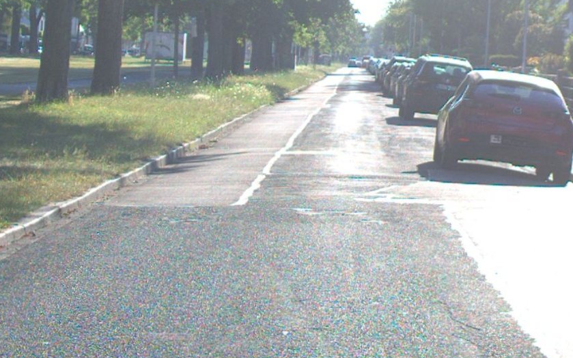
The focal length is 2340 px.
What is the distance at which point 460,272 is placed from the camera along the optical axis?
16993 millimetres

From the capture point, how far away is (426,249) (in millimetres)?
18894

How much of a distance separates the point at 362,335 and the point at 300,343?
0.50m

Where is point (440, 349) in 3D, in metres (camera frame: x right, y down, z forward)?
(0.84, 0.92, 12.76)

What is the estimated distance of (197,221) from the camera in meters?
22.2

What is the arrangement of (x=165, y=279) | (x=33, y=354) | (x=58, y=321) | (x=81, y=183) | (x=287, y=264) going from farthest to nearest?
(x=81, y=183) > (x=287, y=264) > (x=165, y=279) > (x=58, y=321) > (x=33, y=354)

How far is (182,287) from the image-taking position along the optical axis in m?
15.7

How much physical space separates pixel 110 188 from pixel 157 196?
708mm

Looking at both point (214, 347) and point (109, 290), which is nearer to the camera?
point (214, 347)

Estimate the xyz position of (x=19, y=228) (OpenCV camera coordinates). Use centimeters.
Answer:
(-224, 41, 1964)

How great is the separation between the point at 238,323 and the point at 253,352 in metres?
1.26

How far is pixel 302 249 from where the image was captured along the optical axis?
62.0 ft

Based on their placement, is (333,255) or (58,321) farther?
(333,255)

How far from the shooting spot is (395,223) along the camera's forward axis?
21805 mm

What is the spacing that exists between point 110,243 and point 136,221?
8.70ft

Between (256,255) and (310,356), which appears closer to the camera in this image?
(310,356)

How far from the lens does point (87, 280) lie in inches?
638

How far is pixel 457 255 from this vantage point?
18.2 m

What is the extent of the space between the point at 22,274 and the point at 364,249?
330 cm

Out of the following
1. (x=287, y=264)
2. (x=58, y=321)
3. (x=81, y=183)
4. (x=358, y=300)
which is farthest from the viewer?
(x=81, y=183)

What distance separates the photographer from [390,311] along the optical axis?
46.9 ft

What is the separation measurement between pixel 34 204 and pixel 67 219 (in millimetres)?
741

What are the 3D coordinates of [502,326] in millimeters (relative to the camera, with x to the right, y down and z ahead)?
(1257, 846, 13624)
